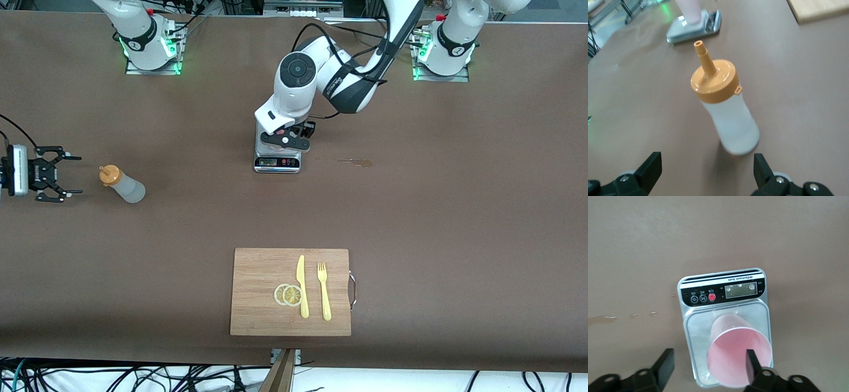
Left or right: which way must the jaws travel to line up with the bottle at (726, 114)? Answer: Right.
Please estimate how far the bottle at (726, 114) lies ahead of the gripper tips along its pointing axis. Answer: 29 mm.
